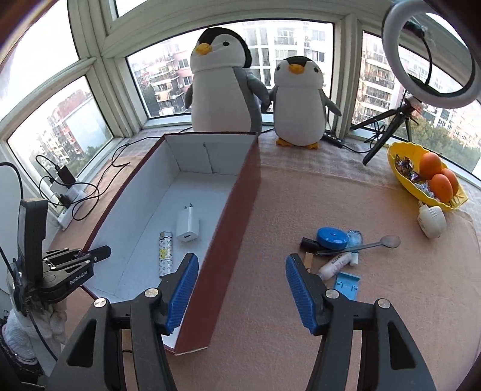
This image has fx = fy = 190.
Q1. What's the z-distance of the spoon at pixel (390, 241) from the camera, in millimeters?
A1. 240 millimeters.

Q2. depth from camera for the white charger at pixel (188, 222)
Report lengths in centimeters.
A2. 28.7 centimeters.

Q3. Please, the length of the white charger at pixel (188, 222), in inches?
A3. 2.3 inches.

